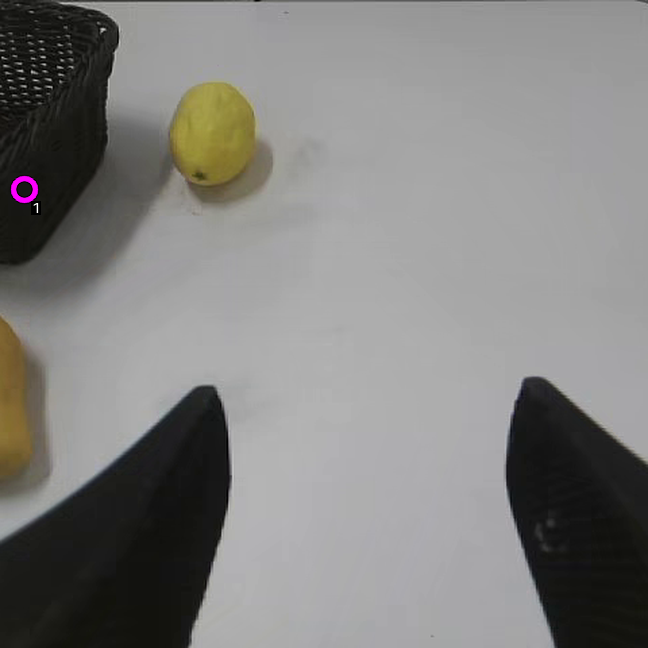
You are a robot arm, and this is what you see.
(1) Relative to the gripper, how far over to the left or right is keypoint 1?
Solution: 20 cm left
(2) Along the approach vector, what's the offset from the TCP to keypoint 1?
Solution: 29 cm
